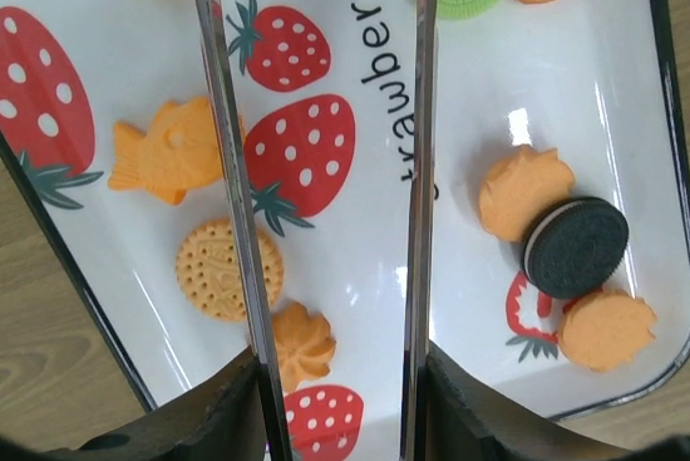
<question>Which one are the fingertips closer to: the black cookie at 573,249 or the orange cookie at 604,330?</question>
<answer>black cookie</answer>
<question>Teleop check — nudging the hand 8 cm forward, would it still be short of the tray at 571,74?</question>
<answer>Yep.</answer>
<question>For alignment with the tray, would you move the gripper left or right?</question>
<answer>right</answer>
